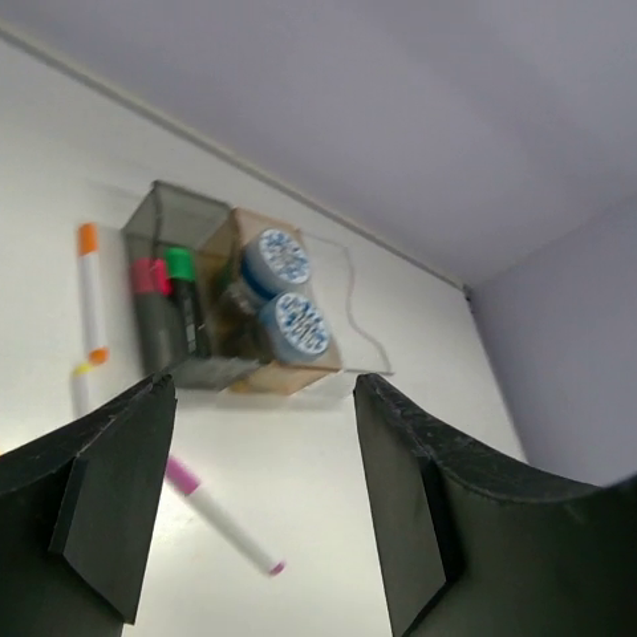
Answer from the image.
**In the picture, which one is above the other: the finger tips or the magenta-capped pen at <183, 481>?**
the finger tips

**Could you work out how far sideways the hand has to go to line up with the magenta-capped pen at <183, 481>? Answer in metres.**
left 0.066 m

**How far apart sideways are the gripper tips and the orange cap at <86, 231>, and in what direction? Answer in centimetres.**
left 15.5 cm

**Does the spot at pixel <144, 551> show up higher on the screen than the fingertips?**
no

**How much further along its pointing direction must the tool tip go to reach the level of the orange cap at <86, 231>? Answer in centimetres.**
24.7 cm

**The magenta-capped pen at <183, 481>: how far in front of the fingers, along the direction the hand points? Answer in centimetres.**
6.7 cm

